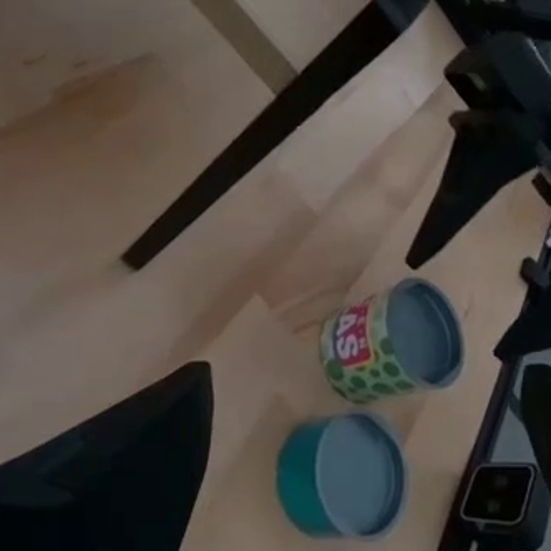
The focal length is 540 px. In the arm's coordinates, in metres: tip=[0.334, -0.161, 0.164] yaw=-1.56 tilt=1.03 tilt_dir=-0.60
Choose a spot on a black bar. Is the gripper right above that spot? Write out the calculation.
Black bar: pixel (329, 67)
Spot straight below the gripper: (75, 466)
Error right in the image ≈ -0.009 m, after correcting for the viewing angle (in raw pixels, the point is right of the landing spot)
Error up in the image ≈ 0.086 m
Image right, in the arm's axes = (cos(yaw), sin(yaw)) = (cos(-1.56), sin(-1.56)) = (0.011, -1.000)
Image up, in the arm's axes = (-sin(yaw), cos(yaw)) = (1.000, 0.011)
Move = error right · image right + error up · image up = -0.009 · (0.011, -1.000) + 0.086 · (1.000, 0.011) = (0.086, 0.010) m
Goal = tip + move = (0.334, -0.161) + (0.086, 0.010) = (0.420, -0.151) m
Length of the move = √(0.086² + 0.010²) = 0.087 m
Lined up (within 0.02 m)? 0.087 ≥ 0.02, so no
